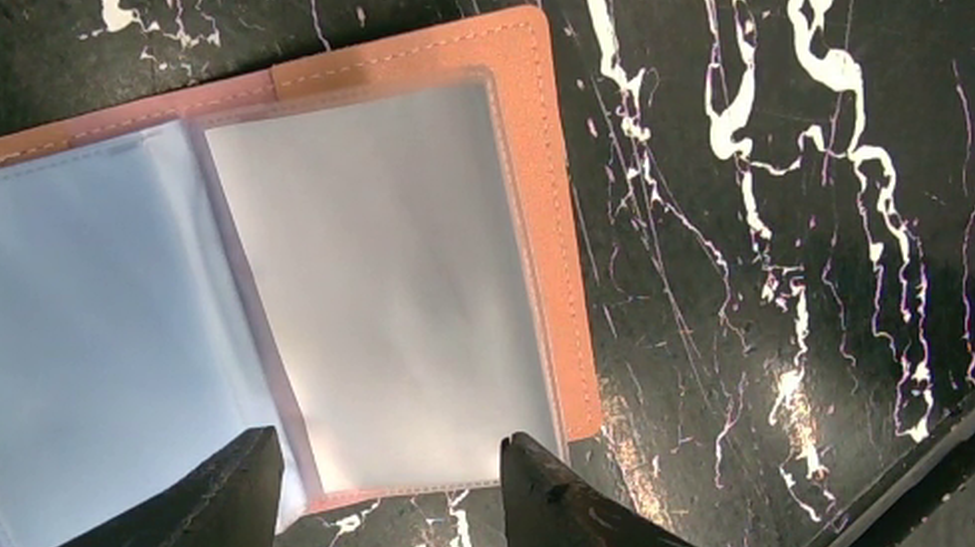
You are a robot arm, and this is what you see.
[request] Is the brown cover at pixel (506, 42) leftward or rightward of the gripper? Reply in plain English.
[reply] The side of the gripper that the brown cover at pixel (506, 42) is on is the right.
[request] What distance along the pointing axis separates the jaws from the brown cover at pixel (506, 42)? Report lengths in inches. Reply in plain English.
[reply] For the fingertips to be even with the brown cover at pixel (506, 42), the arm must advance 2.7 inches.
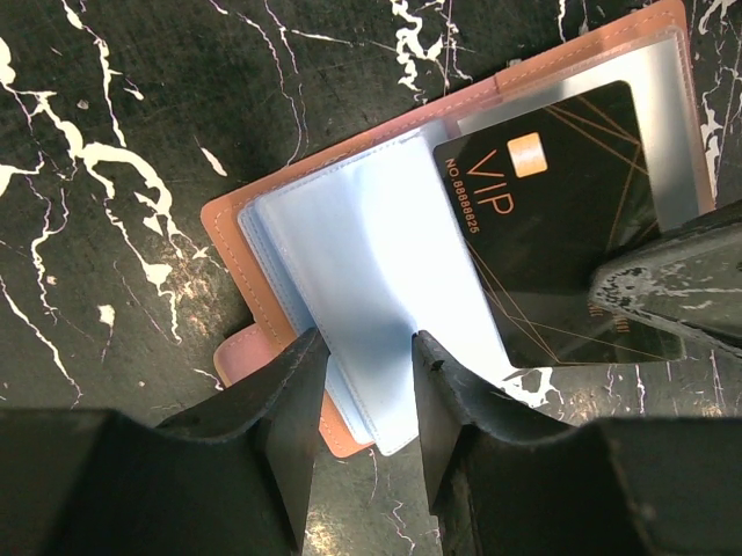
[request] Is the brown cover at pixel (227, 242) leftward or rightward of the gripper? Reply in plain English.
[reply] The side of the gripper that the brown cover is on is the left.
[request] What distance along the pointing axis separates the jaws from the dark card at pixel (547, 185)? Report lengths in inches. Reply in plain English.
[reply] For the fingertips to be even with the dark card, the arm must advance 0.9 inches.
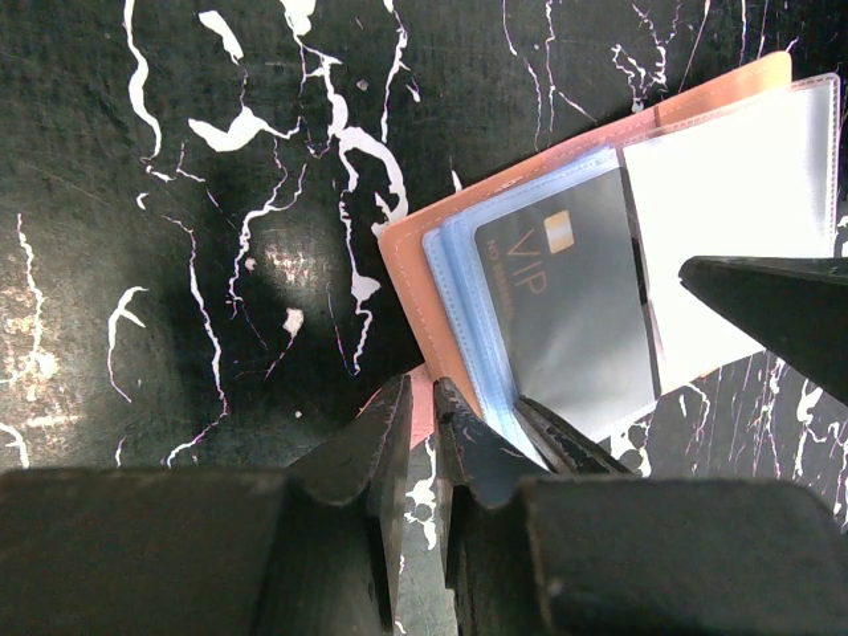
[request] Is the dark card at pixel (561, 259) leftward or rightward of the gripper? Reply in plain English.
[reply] The side of the gripper that the dark card is on is the right.
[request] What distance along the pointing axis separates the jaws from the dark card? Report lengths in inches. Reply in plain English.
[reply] For the fingertips to be even with the dark card, the arm must advance 1.3 inches.
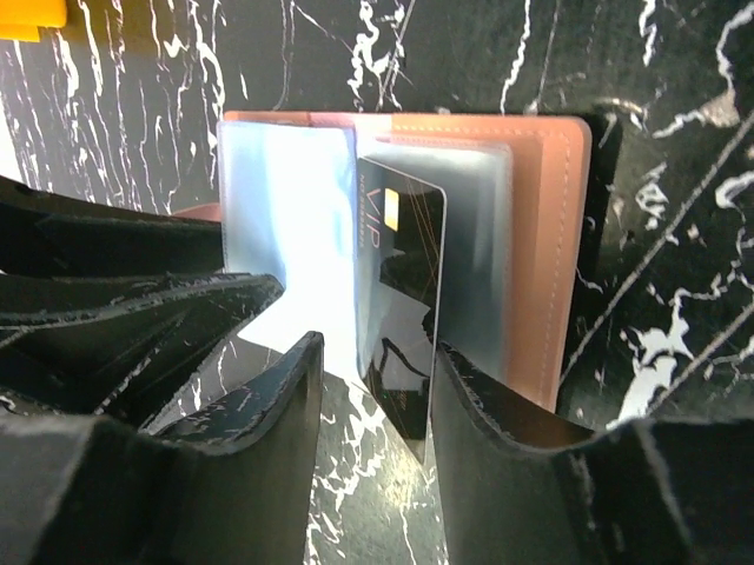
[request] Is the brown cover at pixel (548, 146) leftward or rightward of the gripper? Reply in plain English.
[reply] The side of the gripper that the brown cover at pixel (548, 146) is on is the right.
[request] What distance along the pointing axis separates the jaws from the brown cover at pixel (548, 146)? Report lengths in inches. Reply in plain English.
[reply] For the fingertips to be even with the brown cover at pixel (548, 146), the arm must advance 0.4 inches.
